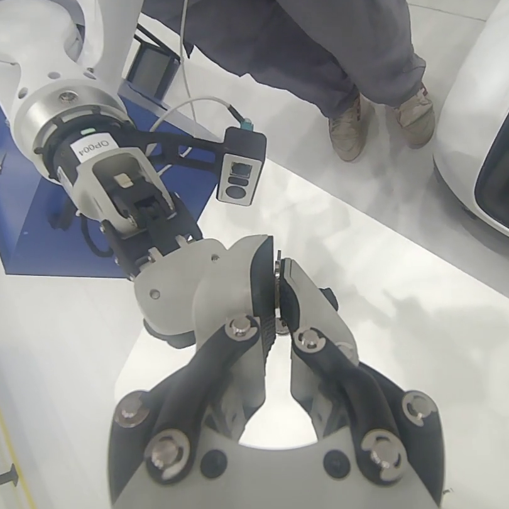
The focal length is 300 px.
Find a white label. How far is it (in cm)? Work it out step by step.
Location: (88, 146)
Opposite edges: (74, 153), (112, 137)
Span in the image = √((112 - 74)² + (153 - 137)²) = 41 px
Real span ≈ 2.5 cm
Depth = focal length · real span / span in the image = 300 · 2.5 / 41 = 18.3 cm
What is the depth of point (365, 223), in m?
0.395
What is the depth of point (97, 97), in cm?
20.6
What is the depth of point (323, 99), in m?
0.913
